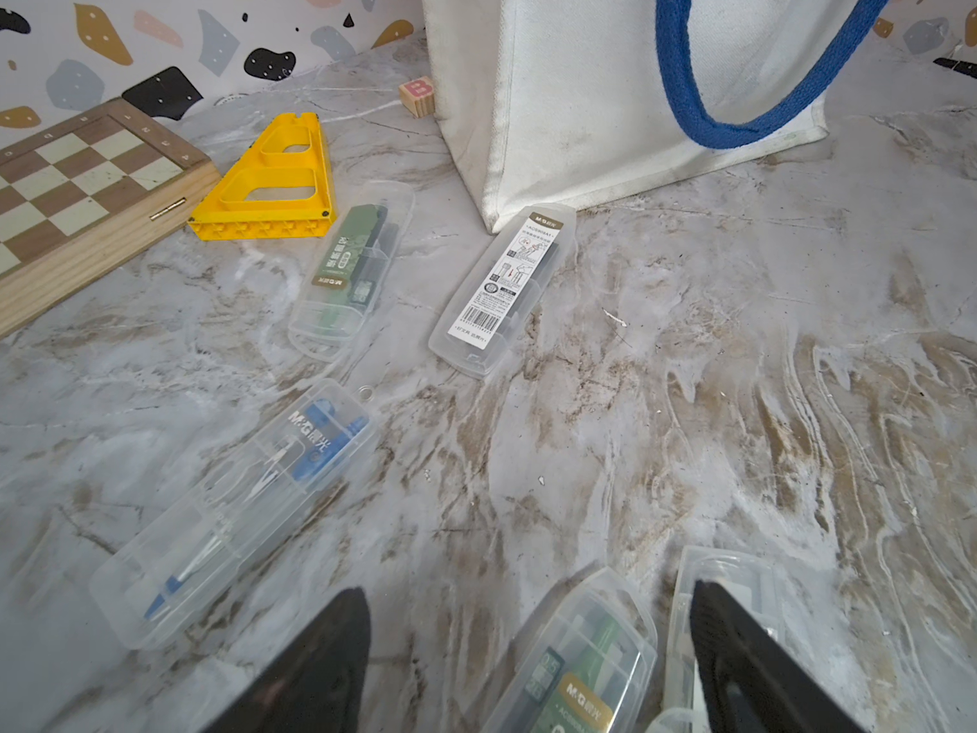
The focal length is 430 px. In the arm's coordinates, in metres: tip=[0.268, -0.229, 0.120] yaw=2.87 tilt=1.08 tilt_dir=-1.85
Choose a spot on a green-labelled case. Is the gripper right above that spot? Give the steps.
Green-labelled case: pixel (582, 656)
Spot straight below the gripper: (529, 645)
Offset right in the picture ≈ 0.022 m
Offset up in the picture ≈ -0.003 m
Picture right, in the arm's axes = (cos(yaw), sin(yaw)) = (cos(2.87), sin(2.87)) = (-0.963, 0.268)
Picture up, in the arm's axes = (-sin(yaw), cos(yaw)) = (-0.268, -0.963)
Move = offset right × picture right + offset up × picture up = 0.022 × (-0.963, 0.268) + (-0.003) × (-0.268, -0.963) = (-0.020, 0.009) m
New position = tip + move = (0.268, -0.229) + (-0.020, 0.009) = (0.248, -0.220) m
Distance to move = √((-0.020)² + 0.009²) = 0.022 m
Lined up (within 0.02 m)? 0.022 ≥ 0.02, so no
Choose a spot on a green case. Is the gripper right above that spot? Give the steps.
Green case: pixel (353, 269)
Spot straight below the gripper: (529, 645)
Offset right in the picture ≈ -0.111 m
Offset up in the picture ≈ 0.185 m
Picture right, in the arm's axes = (cos(yaw), sin(yaw)) = (cos(2.87), sin(2.87)) = (-0.963, 0.268)
Picture up, in the arm's axes = (-sin(yaw), cos(yaw)) = (-0.268, -0.963)
Move = offset right × picture right + offset up × picture up = -0.111 × (-0.963, 0.268) + 0.185 × (-0.268, -0.963) = (0.057, -0.208) m
New position = tip + move = (0.268, -0.229) + (0.057, -0.208) = (0.325, -0.437) m
Distance to move = √(0.057² + (-0.208)²) = 0.216 m
Lined up (within 0.02 m)? 0.216 ≥ 0.02, so no
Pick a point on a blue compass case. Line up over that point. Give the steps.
Blue compass case: pixel (238, 508)
Spot straight below the gripper: (529, 645)
Offset right in the picture ≈ -0.136 m
Offset up in the picture ≈ 0.050 m
Picture right, in the arm's axes = (cos(yaw), sin(yaw)) = (cos(2.87), sin(2.87)) = (-0.963, 0.268)
Picture up, in the arm's axes = (-sin(yaw), cos(yaw)) = (-0.268, -0.963)
Move = offset right × picture right + offset up × picture up = -0.136 × (-0.963, 0.268) + 0.050 × (-0.268, -0.963) = (0.118, -0.085) m
New position = tip + move = (0.268, -0.229) + (0.118, -0.085) = (0.386, -0.314) m
Distance to move = √(0.118² + (-0.085)²) = 0.145 m
Already lined up (within 0.02 m)? 0.145 ≥ 0.02, so no
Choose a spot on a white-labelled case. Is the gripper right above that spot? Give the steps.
White-labelled case: pixel (502, 288)
Spot straight below the gripper: (529, 645)
Offset right in the picture ≈ -0.018 m
Offset up in the picture ≈ 0.172 m
Picture right, in the arm's axes = (cos(yaw), sin(yaw)) = (cos(2.87), sin(2.87)) = (-0.963, 0.268)
Picture up, in the arm's axes = (-sin(yaw), cos(yaw)) = (-0.268, -0.963)
Move = offset right × picture right + offset up × picture up = -0.018 × (-0.963, 0.268) + 0.172 × (-0.268, -0.963) = (-0.029, -0.170) m
New position = tip + move = (0.268, -0.229) + (-0.029, -0.170) = (0.239, -0.399) m
Distance to move = √((-0.029)² + (-0.170)²) = 0.172 m
Lined up (within 0.02 m)? 0.172 ≥ 0.02, so no
